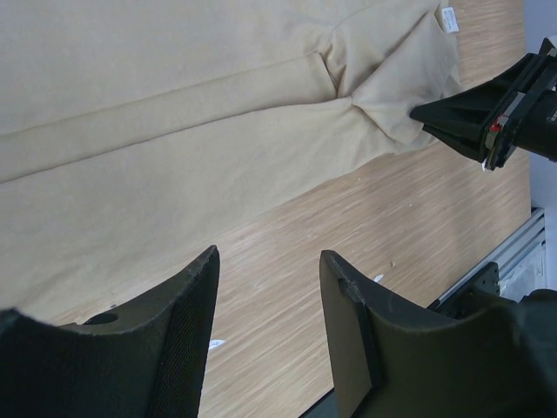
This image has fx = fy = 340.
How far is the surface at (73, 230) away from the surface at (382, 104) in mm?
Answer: 312mm.
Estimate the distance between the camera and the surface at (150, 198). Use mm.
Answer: 261mm.
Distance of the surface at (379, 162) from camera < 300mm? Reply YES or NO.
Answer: NO.
